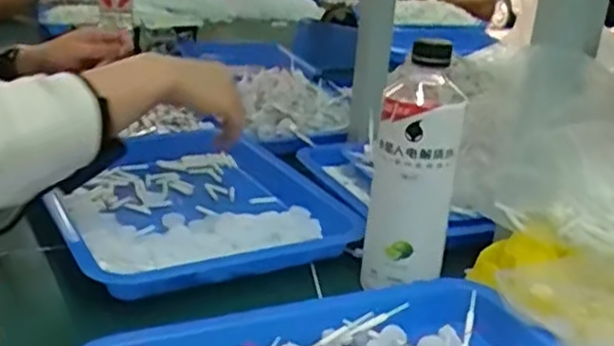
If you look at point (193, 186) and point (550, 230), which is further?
point (193, 186)

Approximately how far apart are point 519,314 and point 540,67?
0.195 meters

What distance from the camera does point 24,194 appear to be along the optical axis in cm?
56.0

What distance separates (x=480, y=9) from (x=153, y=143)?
5.117ft

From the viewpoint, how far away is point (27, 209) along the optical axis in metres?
0.627

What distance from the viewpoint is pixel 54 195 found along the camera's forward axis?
61.7 centimetres

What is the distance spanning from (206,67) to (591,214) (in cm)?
34.6

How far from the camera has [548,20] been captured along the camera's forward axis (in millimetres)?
572

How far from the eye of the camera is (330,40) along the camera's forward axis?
1401 millimetres

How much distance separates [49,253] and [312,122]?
41.0cm

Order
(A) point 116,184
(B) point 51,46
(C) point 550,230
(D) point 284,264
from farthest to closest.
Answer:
(B) point 51,46, (A) point 116,184, (D) point 284,264, (C) point 550,230

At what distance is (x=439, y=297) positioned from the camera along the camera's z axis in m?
0.546

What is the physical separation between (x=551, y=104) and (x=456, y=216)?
0.144 m

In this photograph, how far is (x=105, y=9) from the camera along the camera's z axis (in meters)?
1.365

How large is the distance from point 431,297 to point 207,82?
27.8 centimetres

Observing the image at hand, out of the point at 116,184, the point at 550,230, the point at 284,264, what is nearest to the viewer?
the point at 550,230

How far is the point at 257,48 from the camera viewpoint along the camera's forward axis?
4.592ft

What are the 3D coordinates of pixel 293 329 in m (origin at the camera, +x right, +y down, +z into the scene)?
(-0.010, 0.113, 0.516)

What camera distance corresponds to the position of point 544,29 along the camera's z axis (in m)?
0.575

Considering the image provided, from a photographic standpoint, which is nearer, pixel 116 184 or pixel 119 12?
pixel 116 184

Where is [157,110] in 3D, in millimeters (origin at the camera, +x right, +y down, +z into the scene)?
(-191, -80, 918)

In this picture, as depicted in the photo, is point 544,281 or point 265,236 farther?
point 265,236

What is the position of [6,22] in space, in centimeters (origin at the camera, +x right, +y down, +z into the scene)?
(-65.2, -32.6, 155.1)
